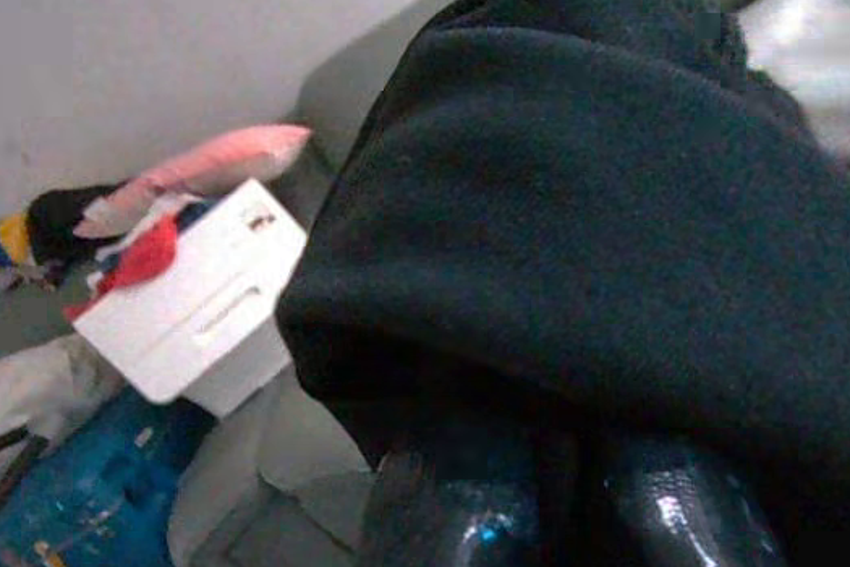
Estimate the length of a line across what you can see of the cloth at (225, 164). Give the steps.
Actual size: about 41.9 cm
Edges: (84, 216), (309, 134)
Size in pixels = sqrt((309 - 84)^2 + (216 - 134)^2) = 239 px
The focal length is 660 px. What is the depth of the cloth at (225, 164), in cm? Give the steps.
Distance = focal length * actual size / size in pixels = 660 * 41.9 / 239 = 115.7 cm
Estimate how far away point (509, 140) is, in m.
0.071
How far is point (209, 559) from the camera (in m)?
0.931
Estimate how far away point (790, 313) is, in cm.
6.3
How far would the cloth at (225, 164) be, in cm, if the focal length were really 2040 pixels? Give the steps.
Distance = focal length * actual size / size in pixels = 2040 * 41.9 / 239 = 357.6 cm
